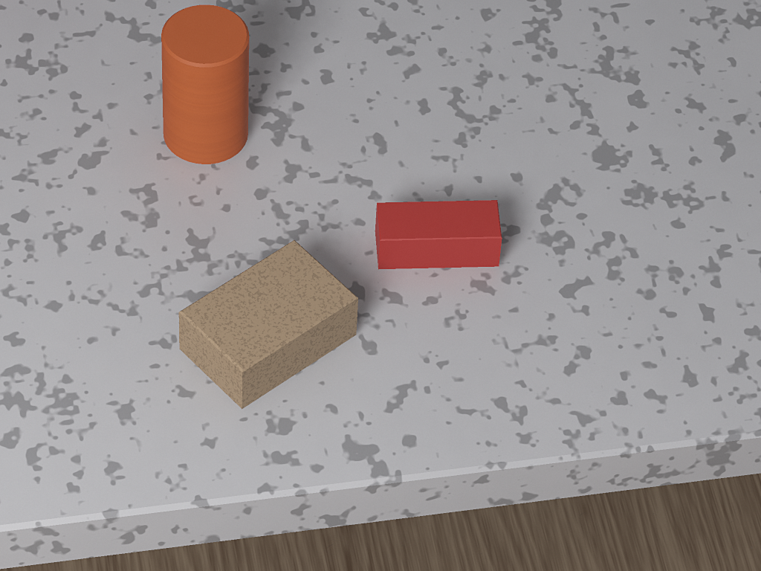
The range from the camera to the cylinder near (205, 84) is 1.4 m.
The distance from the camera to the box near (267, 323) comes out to 1.3 m.
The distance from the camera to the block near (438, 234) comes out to 1.3 m.
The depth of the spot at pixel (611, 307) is 1.4 m.
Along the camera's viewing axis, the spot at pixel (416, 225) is 1.3 m out.
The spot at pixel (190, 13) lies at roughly 1.4 m from the camera.
